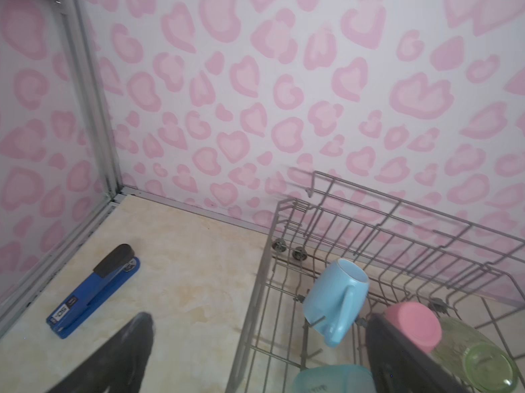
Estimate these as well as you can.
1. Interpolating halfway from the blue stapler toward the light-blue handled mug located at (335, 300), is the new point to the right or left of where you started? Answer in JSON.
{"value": "right"}
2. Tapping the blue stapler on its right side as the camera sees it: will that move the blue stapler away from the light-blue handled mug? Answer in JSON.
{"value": "yes"}
